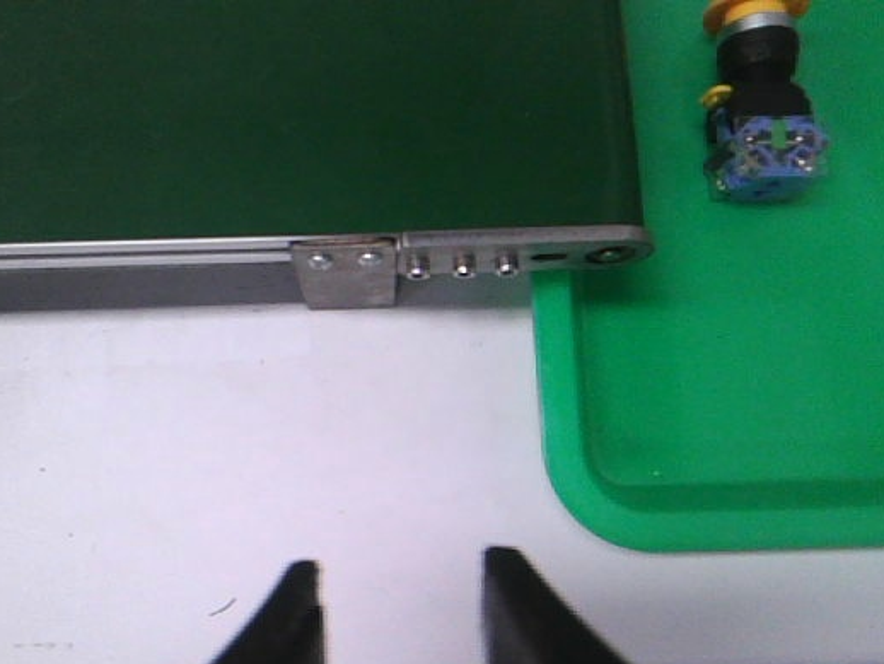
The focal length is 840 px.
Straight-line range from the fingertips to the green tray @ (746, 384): 246 millimeters.
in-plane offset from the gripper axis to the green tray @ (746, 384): Right 128 millimeters / down 40 millimeters.
